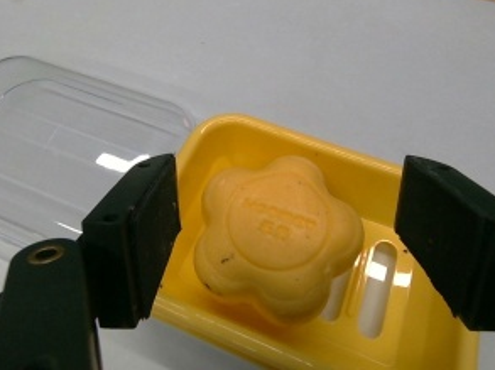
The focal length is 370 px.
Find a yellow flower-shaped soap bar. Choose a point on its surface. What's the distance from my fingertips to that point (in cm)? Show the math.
Where the fingertips would meet: at (284, 195), depth ~ 11.2 cm
Yellow flower-shaped soap bar: at (279, 242), depth ~ 12.8 cm
Ahead = object depth - fingertip depth = 12.8 - 11.2 = 1.6 cm
Right of the fingertips ~ -0.1 cm
Down from the fingertips ~ 1.8 cm
Straight-line distance = sqrt(ahead**2 + right**2 + down**2) = sqrt(1.6**2 + (-0.1)**2 + 1.8**2) = 2.4 cm
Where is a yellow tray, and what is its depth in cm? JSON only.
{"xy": [424, 340], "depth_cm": 14.0}
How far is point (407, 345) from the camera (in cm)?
14.4
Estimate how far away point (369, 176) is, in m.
0.160
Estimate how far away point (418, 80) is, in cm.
23.2
